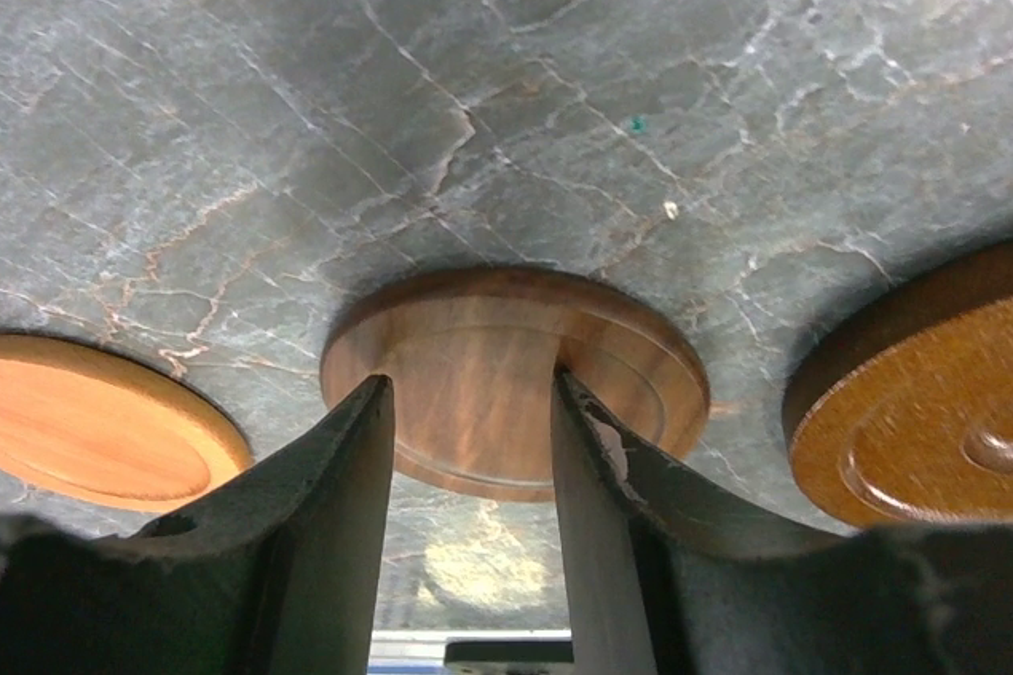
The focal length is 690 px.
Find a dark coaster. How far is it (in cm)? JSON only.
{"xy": [477, 337], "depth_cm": 14.0}
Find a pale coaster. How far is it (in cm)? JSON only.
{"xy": [80, 418], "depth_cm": 18.7}
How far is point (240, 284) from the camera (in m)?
0.145
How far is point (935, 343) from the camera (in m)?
0.119
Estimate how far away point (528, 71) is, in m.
0.100
